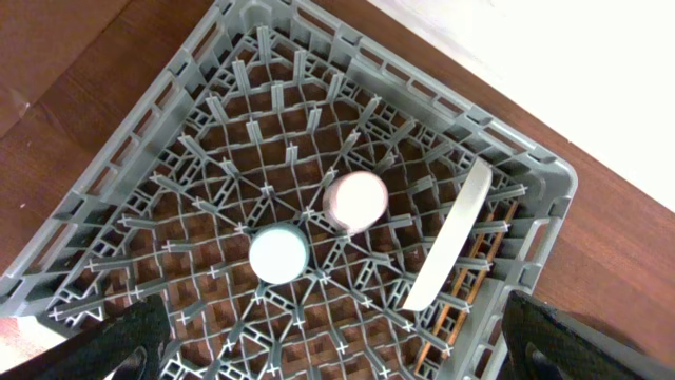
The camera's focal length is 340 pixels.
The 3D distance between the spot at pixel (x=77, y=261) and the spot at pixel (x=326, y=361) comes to 332 mm.
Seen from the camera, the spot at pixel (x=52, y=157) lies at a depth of 436 mm.
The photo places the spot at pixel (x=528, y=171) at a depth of 469 mm.
